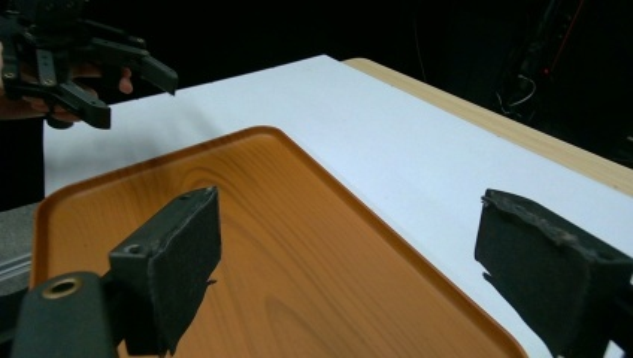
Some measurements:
Looking at this photo, what's the depth of pixel 544,15?
Answer:
1436 mm
Looking at this photo, what's the depth of the white table cover seen at 388,142?
Answer:
407 mm
Looking at this photo, what's the depth of pixel 460,84?
Answer:
1419 mm
